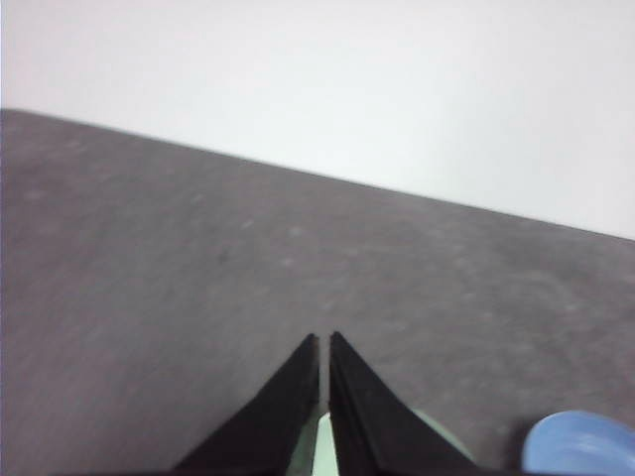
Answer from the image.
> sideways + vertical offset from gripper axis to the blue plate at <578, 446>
Aligning the claw with the blue plate at <578, 446> in the gripper's own frame takes 23.6 cm right and 25.9 cm down.
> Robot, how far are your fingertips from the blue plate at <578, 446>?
The distance from the fingertips to the blue plate at <578, 446> is 41.5 cm.
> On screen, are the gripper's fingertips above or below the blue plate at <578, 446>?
The gripper's fingertips appear above the blue plate at <578, 446> in the picture.
